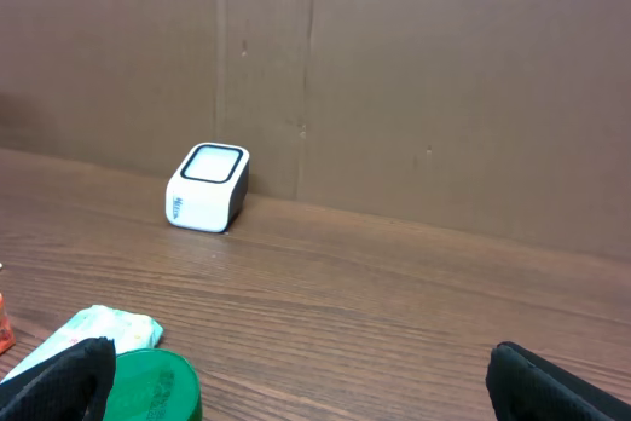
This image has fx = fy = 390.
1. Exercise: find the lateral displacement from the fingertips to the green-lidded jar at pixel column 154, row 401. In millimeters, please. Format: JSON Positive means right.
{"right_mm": -75}
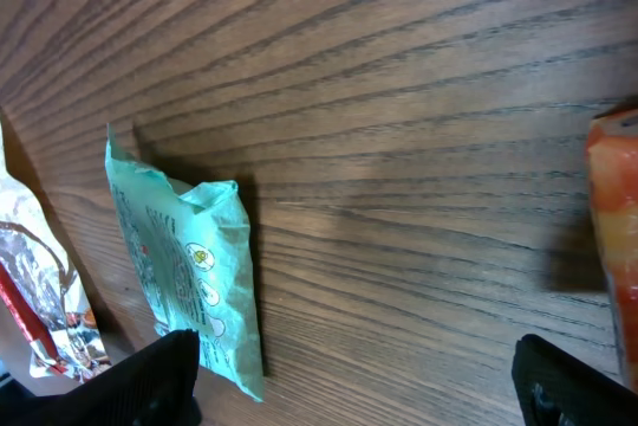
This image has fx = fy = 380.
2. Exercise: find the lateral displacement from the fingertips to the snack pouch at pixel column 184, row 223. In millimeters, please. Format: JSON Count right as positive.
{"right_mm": -68}
